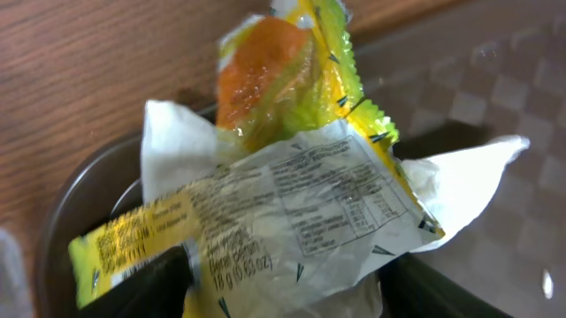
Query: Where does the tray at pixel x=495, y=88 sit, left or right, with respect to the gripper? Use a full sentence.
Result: To line up with the tray at pixel x=495, y=88, the gripper must shift right.
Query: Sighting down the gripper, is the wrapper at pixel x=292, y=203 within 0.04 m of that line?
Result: yes
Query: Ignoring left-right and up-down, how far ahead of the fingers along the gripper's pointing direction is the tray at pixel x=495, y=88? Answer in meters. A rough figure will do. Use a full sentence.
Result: The remaining forward travel before the fingers are even with the tray at pixel x=495, y=88 is 0.04 m.
